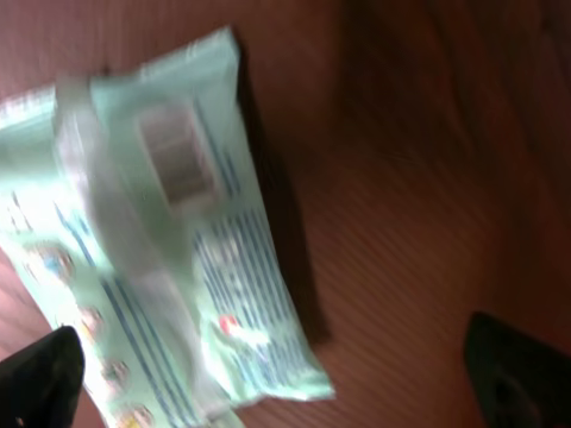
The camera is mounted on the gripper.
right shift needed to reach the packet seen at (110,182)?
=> no
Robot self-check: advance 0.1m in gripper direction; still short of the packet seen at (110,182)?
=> no
